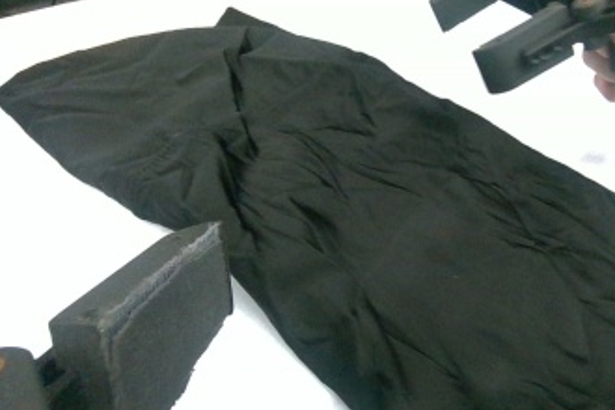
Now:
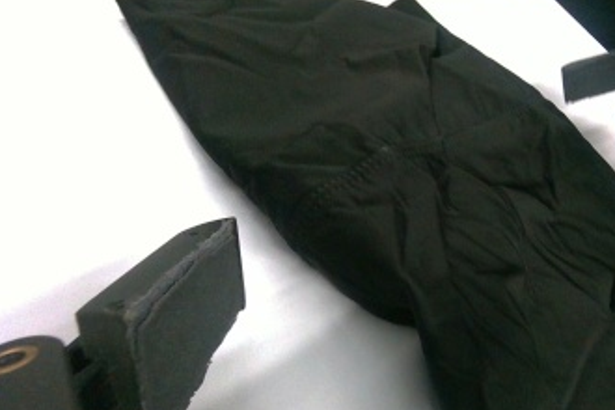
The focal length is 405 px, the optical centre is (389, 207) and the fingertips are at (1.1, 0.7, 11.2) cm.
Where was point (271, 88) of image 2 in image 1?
[117, 120]
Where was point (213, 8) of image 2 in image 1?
[61, 77]
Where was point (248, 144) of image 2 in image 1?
[97, 162]
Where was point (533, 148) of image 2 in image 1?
[346, 94]
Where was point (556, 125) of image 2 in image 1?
[360, 71]
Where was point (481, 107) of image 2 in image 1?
[293, 77]
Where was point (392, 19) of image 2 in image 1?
[211, 35]
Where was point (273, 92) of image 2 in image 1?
[118, 122]
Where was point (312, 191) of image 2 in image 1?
[131, 177]
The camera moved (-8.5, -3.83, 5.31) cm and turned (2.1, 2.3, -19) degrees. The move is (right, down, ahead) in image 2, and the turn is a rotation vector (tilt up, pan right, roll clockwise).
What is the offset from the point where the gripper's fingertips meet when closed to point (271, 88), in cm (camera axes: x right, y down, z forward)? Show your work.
In image 1: (117, 120)
Lens distortion: small
Corrected for the turn = (117, 120) rotated by (-2.1, -2.3, 19) degrees = (138, 46)
Disparity in x = 138 - 271 = -133 px
Pixels from centre = 138 - 389 = -251 px
Depth = (focal length * move right - pixels from centre * move ahead) / disparity = (405 * (-8.5) - (-251) * 5.31) / (-133) = (-3442.5 - (-1332.81)) / (-133) = -2109.69 / (-133) = 15.9 cm
Right of the camera = (x - centre x) * depth / focal length = (271 - 389) * 15.9 / 405 = -4.6 cm
Down from the camera = (y - centre y) * depth / focal length = (88 - 207) * 15.9 / 405 = -4.7 cm
From the fingertips = (right, down, depth) - fingertips = (-4.6, -4.7, 15.9) - (1.1, 0.7, 11.2) = (-5.7, -5.4, 4.7) cm
Between the fingers? no
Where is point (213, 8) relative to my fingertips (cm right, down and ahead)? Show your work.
In image 1: (61, 77)
Lens distortion: small
Corrected for the turn = (61, 77) rotated by (-2.1, -2.3, 19) degrees = (99, -14)
Disparity in x = 99 - 213 = -114 px
Pixels from centre = 99 - 389 = -290 px
Depth = (focal length * move right - pixels from centre * move ahead) / disparity = (405 * (-8.5) - (-290) * 5.31) / (-114) = (-3442.5 - (-1539.9)) / (-114) = -1902.6 / (-114) = 16.7 cm
Right of the camera = (x - centre x) * depth / focal length = (213 - 389) * 16.7 / 405 = -7.3 cm
Down from the camera = (y - centre y) * depth / focal length = (8 - 207) * 16.7 / 405 = -8.2 cm
From the fingertips = (right, down, depth) - fingertips = (-7.3, -8.2, 16.7) - (1.1, 0.7, 11.2) = (-8.4, -8.9, 5.5) cm
Between the fingers? no
